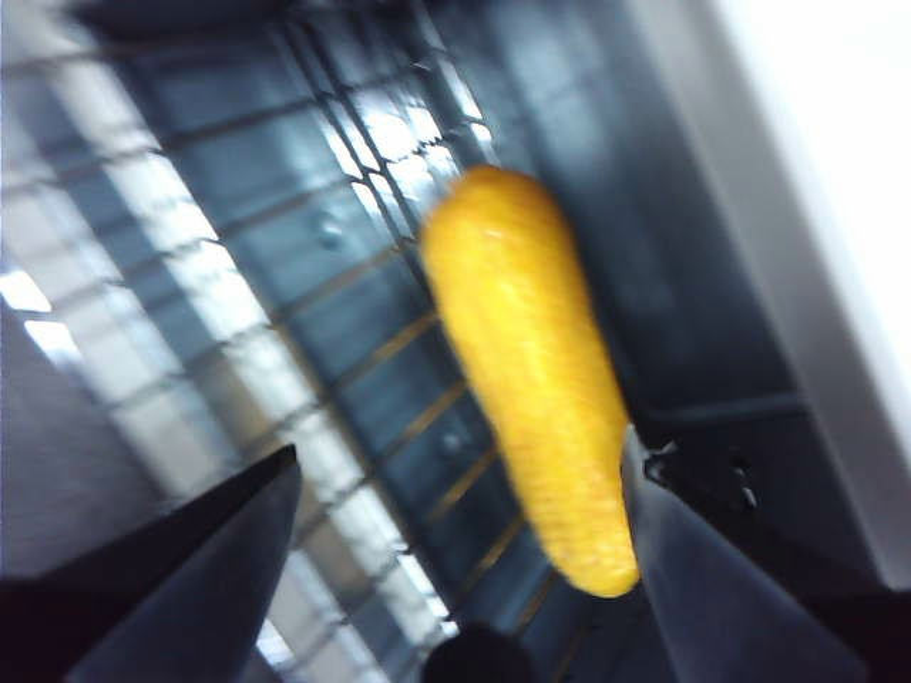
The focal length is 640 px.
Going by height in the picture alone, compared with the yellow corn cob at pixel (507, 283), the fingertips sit lower.
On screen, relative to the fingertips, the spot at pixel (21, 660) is lower.
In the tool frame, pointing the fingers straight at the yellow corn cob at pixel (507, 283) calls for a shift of 1.2 centimetres right and 2.2 centimetres up.
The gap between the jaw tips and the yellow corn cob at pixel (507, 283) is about 6.3 centimetres.
